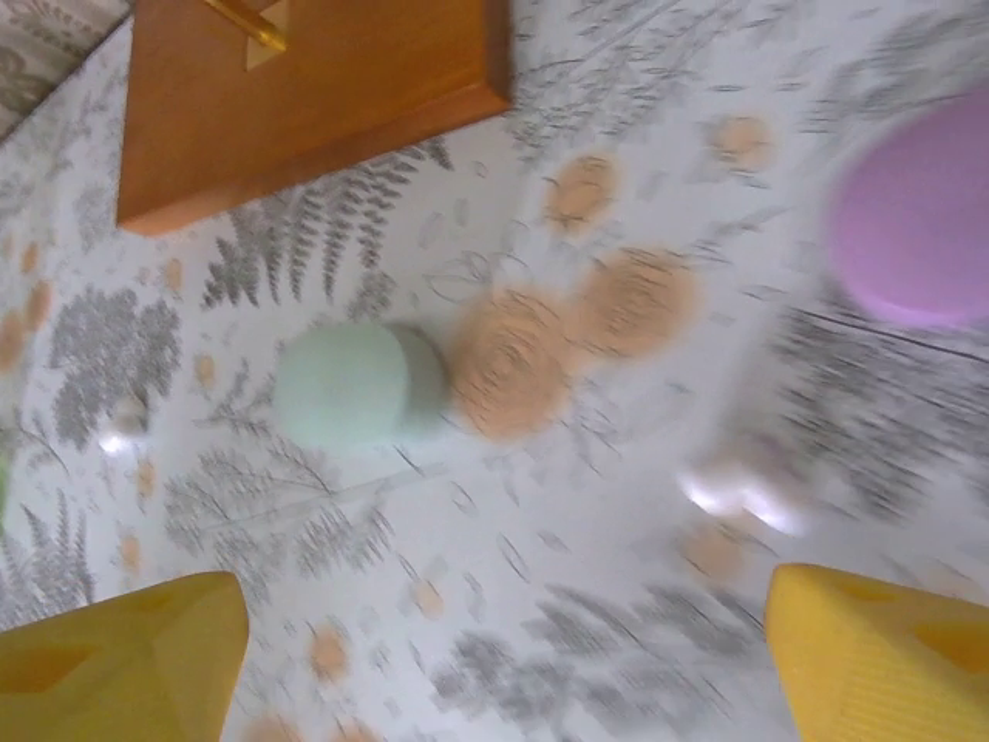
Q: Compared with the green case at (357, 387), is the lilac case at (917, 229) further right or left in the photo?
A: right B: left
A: A
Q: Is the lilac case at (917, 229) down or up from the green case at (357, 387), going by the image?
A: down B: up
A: B
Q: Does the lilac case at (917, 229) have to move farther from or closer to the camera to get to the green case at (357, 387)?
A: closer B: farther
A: B
